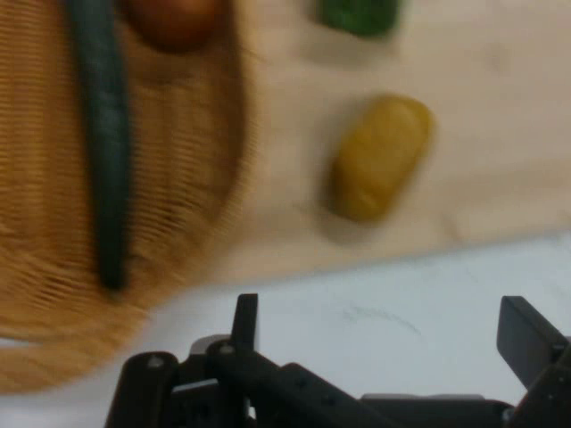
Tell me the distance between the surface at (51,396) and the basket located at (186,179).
Roughly 7 inches
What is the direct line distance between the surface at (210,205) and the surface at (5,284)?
Roughly 6 inches
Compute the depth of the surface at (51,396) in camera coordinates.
Roughly 15 inches
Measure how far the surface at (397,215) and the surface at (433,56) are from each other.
Roughly 5 inches
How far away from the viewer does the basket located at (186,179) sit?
Roughly 15 inches
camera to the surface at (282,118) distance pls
Roughly 16 inches
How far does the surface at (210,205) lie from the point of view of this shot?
Roughly 15 inches
